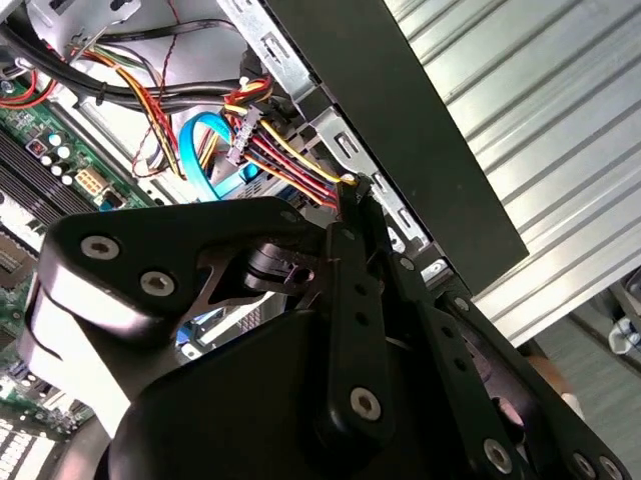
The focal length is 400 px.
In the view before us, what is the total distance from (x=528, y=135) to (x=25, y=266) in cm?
44.9

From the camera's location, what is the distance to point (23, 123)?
0.916ft

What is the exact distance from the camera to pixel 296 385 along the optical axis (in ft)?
0.23

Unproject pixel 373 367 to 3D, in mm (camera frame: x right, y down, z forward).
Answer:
(10, 24, 73)

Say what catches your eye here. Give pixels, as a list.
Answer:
- thin blue cable (187,148)

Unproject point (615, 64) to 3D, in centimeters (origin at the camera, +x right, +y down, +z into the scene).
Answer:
(26.1, -15.3, 34.5)

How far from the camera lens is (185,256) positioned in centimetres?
8.2

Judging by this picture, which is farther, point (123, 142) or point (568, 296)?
point (568, 296)

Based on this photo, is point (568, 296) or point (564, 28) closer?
point (564, 28)

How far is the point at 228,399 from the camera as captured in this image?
63mm

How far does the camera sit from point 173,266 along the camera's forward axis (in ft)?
0.26

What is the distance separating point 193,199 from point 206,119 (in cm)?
14.8

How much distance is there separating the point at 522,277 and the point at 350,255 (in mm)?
382

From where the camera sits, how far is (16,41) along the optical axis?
0.19 m

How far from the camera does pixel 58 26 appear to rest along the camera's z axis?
0.23 m

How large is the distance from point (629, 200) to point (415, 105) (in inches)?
14.62

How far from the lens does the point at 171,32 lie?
27.9 cm

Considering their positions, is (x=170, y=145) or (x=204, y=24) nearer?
(x=170, y=145)
